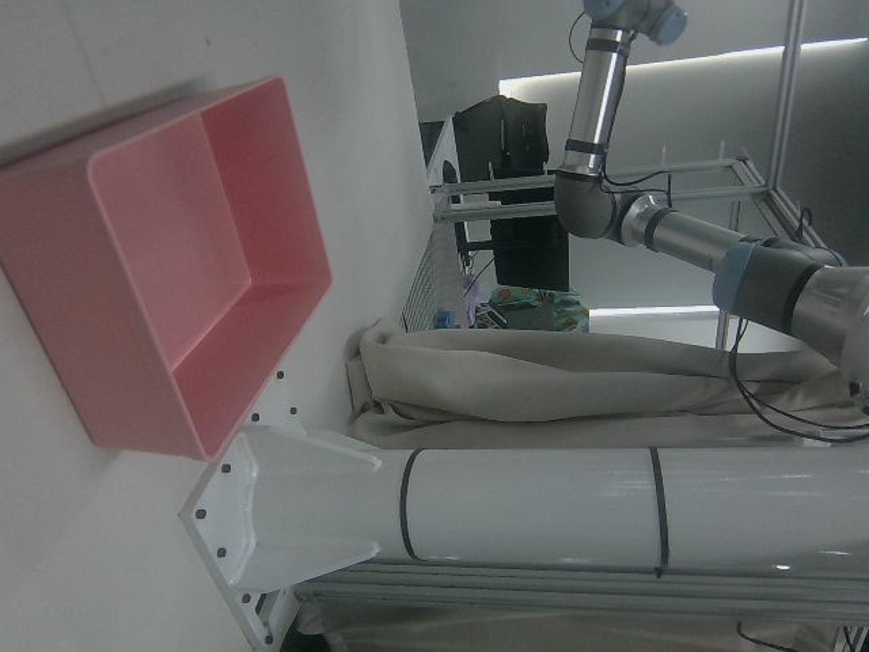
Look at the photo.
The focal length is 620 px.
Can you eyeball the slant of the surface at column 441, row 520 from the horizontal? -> 88°
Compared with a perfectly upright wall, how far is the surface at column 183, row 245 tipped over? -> 90°
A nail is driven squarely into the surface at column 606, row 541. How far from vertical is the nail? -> 89°
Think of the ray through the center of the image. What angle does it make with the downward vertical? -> 78°
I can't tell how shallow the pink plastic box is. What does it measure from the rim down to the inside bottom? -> 97 mm
